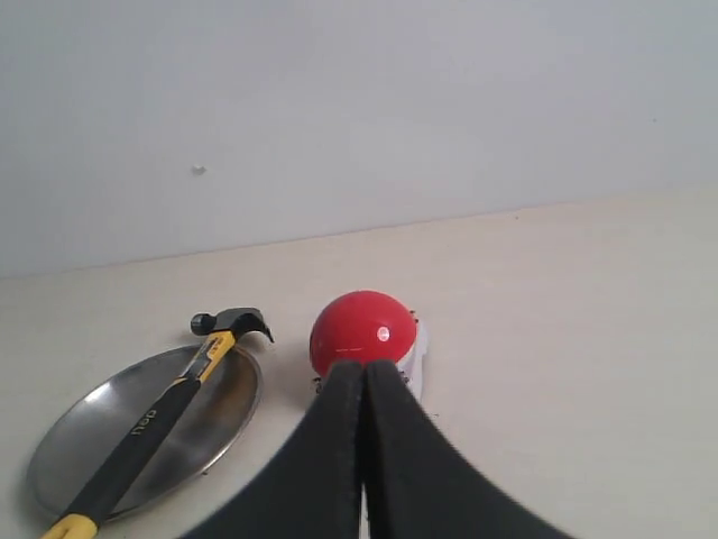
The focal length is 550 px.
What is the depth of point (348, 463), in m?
0.078
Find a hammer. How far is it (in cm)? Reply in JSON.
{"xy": [146, 438], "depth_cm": 43.4}
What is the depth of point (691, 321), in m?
0.442
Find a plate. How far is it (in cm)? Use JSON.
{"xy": [84, 432], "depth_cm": 50.4}
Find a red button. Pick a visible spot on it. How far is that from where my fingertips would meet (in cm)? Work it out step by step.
Where the fingertips would meet: at (365, 404), depth ≈ 12.0 cm
Red button: at (361, 331), depth ≈ 42.4 cm
Ahead = object depth - fingertip depth = 42.4 - 12.0 = 30.4 cm
Right of the fingertips ≈ 0.1 cm
Down from the fingertips ≈ 3.0 cm
Distance = sqrt(ahead^2 + right^2 + down^2) = sqrt(30.4^2 + 0.1^2 + 3.0^2) = 30.5 cm
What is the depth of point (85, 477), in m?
0.453
